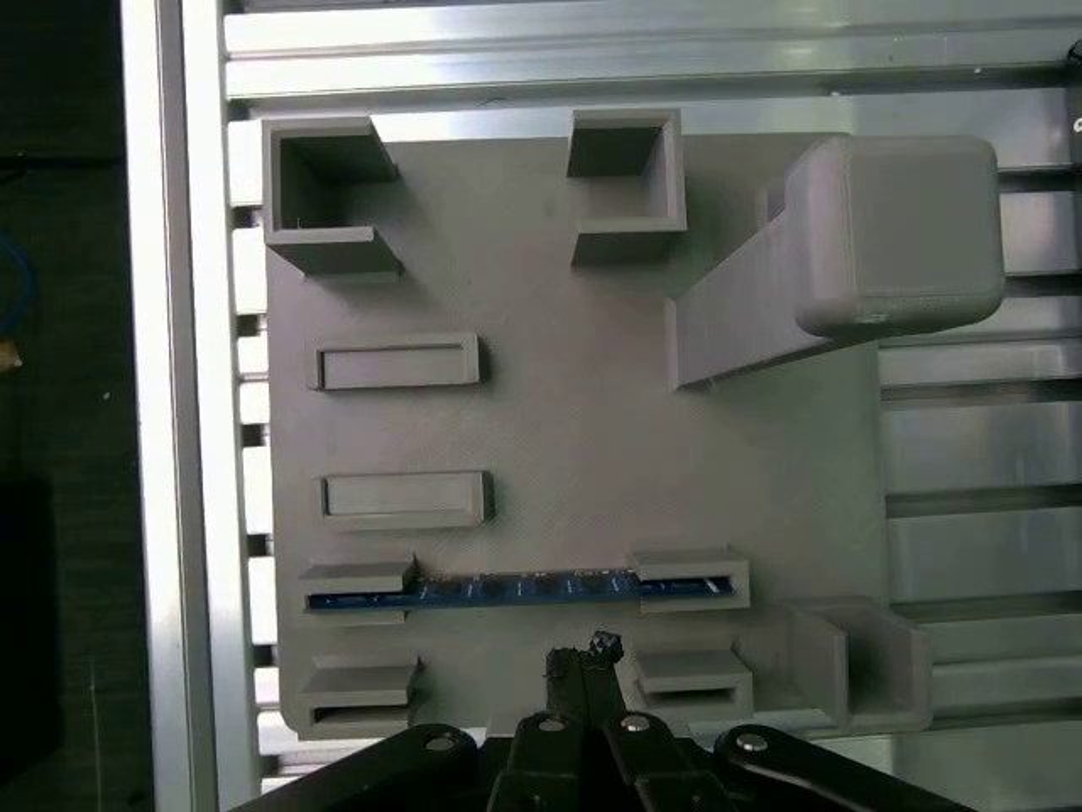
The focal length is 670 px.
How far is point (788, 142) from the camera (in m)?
0.242
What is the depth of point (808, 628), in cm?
21.7
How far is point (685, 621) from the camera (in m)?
0.236
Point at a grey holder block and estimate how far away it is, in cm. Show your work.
Position in the image: (866, 655)
Endpoints: (790, 663), (930, 663)
Size in the image = 930 - 790 = 140 px
Real size ≈ 4.3 cm
Distance from the camera = focal length · real size / size in the image = 670 · 4.3 / 140 = 20.6 cm
